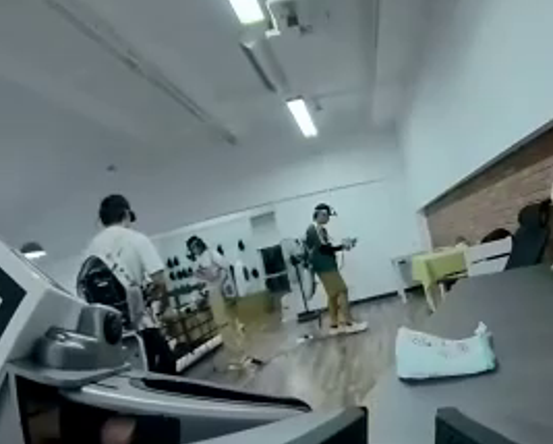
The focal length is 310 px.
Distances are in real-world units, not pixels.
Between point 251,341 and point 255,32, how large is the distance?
3.818 meters

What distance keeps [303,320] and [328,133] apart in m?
3.231

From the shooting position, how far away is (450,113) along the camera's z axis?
2.478m

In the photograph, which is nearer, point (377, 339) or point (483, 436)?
point (483, 436)

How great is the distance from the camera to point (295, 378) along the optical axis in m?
2.630

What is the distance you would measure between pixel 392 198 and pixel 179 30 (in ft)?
12.759

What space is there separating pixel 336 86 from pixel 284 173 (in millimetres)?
1990

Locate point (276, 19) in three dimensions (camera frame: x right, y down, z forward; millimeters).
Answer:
(-94, -1537, 2296)

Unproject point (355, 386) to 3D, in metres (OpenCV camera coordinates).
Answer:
(0.505, 1.204, 2.054)

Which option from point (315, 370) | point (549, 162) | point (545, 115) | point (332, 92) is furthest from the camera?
point (332, 92)

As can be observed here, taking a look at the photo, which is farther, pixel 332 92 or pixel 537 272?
pixel 332 92

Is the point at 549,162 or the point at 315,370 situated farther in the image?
the point at 315,370

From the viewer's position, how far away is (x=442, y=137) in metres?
2.870

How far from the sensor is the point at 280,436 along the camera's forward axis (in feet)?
0.251

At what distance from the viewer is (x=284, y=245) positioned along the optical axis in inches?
217.34

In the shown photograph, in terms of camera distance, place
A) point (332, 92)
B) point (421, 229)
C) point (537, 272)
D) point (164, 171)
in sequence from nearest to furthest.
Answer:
point (537, 272) < point (332, 92) < point (421, 229) < point (164, 171)

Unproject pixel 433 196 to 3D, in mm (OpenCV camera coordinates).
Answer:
(2001, -377, 3705)

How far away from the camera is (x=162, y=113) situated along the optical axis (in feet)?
14.597

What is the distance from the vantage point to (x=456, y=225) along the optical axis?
3.388 meters

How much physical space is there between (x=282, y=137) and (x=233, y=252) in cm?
216.0

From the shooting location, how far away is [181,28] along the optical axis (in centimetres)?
294.8

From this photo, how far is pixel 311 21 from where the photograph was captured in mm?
2479

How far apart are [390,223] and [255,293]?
2635mm
